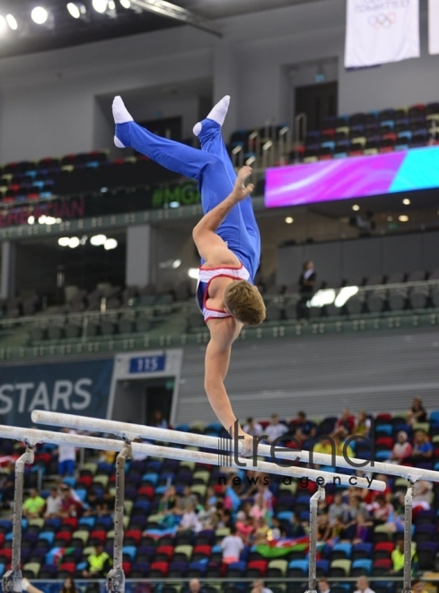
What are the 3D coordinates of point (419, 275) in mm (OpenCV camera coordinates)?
(3482, -367, 18734)

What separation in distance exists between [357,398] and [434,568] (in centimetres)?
687

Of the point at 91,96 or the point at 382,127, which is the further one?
the point at 91,96

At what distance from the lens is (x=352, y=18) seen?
15.5 m

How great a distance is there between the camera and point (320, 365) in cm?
1880

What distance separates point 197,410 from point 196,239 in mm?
13932

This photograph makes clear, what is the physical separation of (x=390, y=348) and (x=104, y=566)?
7322mm

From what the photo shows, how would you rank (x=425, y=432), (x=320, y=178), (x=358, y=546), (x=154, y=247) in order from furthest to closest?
(x=154, y=247)
(x=320, y=178)
(x=425, y=432)
(x=358, y=546)

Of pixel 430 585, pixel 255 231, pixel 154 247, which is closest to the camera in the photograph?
pixel 255 231

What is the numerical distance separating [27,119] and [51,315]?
28.6 feet

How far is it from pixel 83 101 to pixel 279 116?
18.4 feet

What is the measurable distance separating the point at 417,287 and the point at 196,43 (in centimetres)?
1039

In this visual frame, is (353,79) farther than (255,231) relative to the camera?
Yes

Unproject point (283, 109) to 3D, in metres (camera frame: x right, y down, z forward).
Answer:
(1.46, -4.29, 24.69)

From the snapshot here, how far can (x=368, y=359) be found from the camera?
18.3 m

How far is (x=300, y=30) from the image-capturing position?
79.5 feet

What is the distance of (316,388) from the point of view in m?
18.7

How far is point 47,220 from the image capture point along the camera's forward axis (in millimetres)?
23266

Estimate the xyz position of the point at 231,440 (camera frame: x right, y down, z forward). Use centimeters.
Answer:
(6, 75, 561)

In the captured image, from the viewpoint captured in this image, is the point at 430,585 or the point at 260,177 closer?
the point at 430,585

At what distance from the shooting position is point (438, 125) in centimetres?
1962

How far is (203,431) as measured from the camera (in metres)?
17.1

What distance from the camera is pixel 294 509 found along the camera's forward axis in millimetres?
13703
